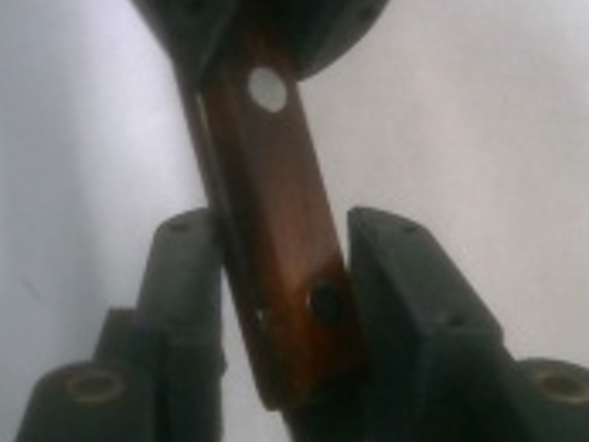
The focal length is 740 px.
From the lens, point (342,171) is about 16 centimeters away.
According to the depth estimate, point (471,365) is 7 centimeters from the camera.
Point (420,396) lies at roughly 7 centimeters from the camera.
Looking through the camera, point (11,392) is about 11 centimeters away.
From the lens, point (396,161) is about 17 centimeters away.
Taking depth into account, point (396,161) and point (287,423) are 10 centimeters apart.
